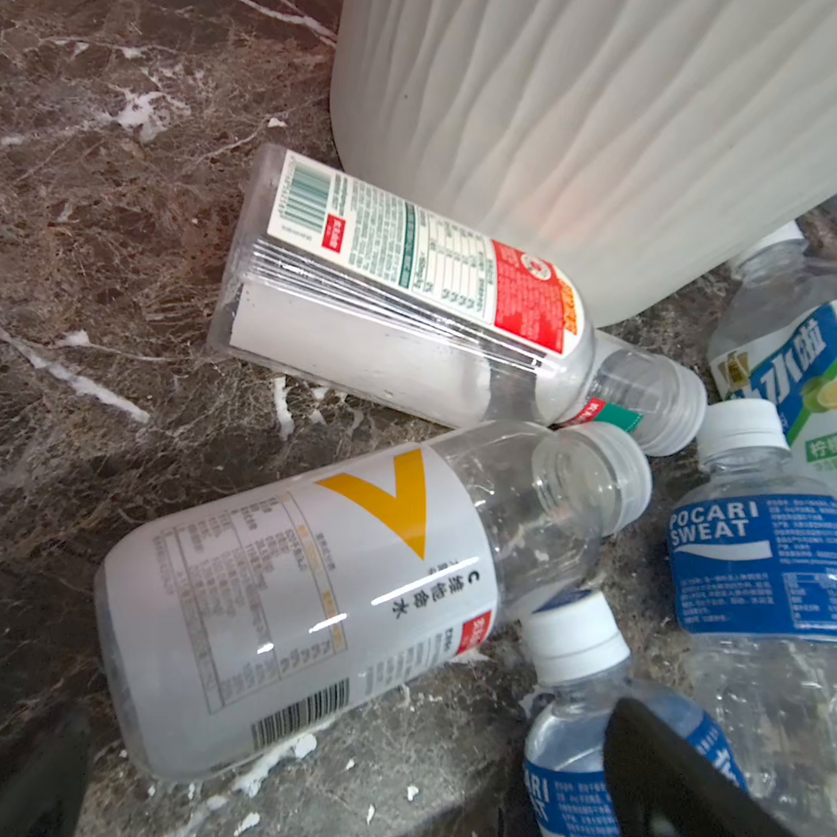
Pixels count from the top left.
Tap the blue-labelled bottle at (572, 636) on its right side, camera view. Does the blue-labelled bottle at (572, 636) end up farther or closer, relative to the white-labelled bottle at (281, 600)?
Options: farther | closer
closer
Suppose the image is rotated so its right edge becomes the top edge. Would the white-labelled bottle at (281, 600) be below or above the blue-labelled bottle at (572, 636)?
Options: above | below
below
